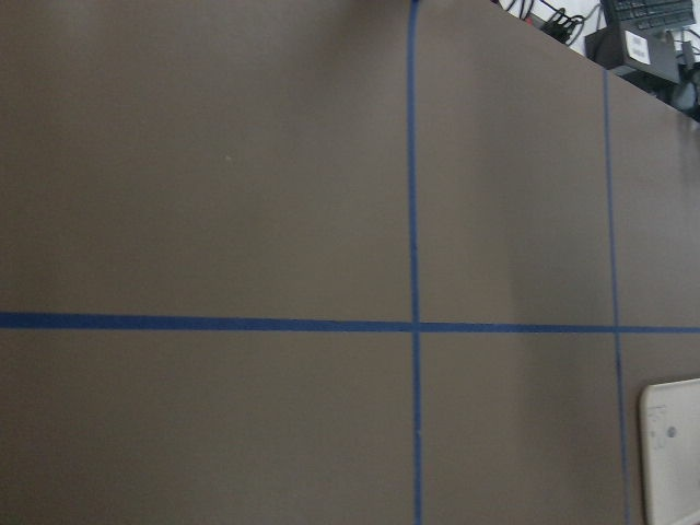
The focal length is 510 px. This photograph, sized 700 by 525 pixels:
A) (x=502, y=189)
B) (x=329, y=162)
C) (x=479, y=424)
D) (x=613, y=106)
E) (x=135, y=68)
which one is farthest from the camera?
(x=613, y=106)

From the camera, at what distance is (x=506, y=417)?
617 millimetres

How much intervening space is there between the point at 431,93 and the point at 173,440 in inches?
17.08

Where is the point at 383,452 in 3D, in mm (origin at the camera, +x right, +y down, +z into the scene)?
(33, 183, 497)

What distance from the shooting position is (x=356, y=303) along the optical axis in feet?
1.602

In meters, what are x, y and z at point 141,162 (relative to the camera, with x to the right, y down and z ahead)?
(-0.155, -0.076, 0.378)

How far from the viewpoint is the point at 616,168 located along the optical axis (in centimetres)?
81.1

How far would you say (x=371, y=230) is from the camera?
504 millimetres

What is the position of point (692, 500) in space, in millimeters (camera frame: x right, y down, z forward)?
(544, 374, 798)

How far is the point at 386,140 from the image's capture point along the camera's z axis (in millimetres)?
523

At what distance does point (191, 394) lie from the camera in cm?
38.4

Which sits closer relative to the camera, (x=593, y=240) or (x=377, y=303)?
(x=377, y=303)

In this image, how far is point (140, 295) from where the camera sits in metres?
0.372

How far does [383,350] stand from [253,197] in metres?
0.197

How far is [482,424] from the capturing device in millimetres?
589

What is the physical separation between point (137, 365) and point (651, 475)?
0.730 metres

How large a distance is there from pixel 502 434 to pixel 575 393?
0.171m

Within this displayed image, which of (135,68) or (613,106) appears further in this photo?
(613,106)

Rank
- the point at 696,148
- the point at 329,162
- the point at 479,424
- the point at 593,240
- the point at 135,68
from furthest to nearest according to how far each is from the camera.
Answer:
the point at 696,148 > the point at 593,240 > the point at 479,424 > the point at 329,162 > the point at 135,68

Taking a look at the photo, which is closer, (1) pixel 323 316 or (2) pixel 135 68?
(2) pixel 135 68

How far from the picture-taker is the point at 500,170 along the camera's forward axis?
0.632m

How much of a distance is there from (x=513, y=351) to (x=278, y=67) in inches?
16.79

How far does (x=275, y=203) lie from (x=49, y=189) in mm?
170
